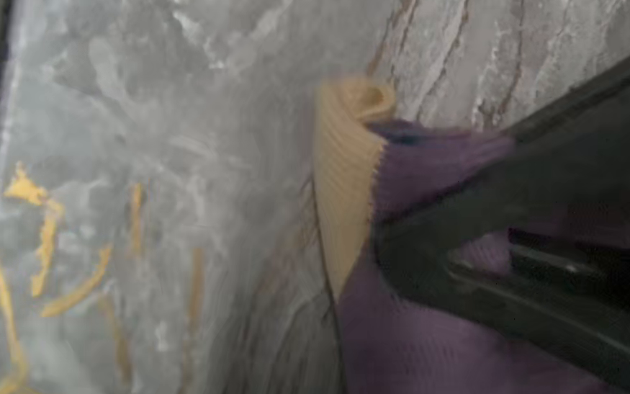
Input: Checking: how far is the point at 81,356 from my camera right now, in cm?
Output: 11.0 centimeters
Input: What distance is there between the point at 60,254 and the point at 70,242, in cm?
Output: 0.3 centimeters
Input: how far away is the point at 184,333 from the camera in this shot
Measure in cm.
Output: 11.6 centimeters
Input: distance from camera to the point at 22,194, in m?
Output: 0.106 meters
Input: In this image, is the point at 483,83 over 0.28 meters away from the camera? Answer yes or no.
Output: no
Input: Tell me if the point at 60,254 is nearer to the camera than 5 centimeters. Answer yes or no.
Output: no
